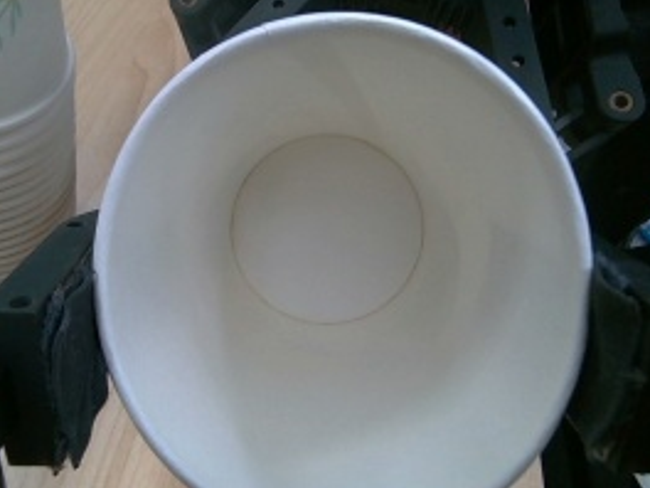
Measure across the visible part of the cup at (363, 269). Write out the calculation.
Actual size: about 7.3 cm
Edges: (97, 269), (589, 269)
Size in the image = 589 - 97 = 492 px
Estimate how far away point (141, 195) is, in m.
0.085
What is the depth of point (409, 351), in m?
0.110
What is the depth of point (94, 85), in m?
0.310
